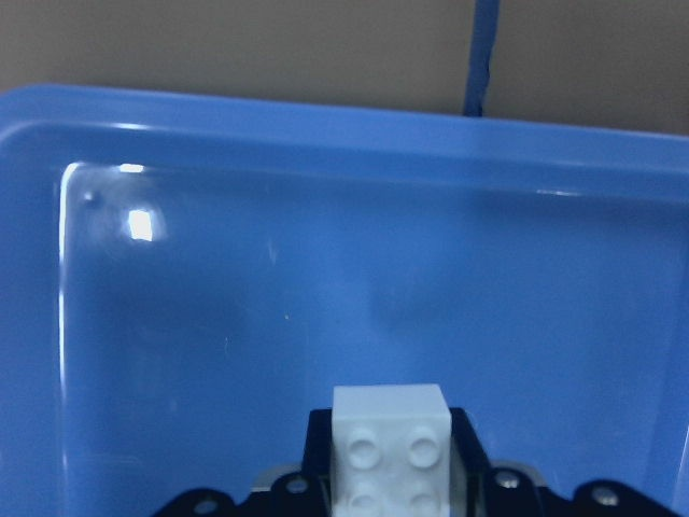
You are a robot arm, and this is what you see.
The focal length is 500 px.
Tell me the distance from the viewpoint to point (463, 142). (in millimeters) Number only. 177
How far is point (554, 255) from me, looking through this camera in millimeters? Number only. 218
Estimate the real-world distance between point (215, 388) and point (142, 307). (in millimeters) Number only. 46
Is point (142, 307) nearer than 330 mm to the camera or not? Yes.
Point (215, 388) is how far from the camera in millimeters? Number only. 215
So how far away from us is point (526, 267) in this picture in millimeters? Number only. 218
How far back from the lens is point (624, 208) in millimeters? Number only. 217
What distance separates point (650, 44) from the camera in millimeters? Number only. 207
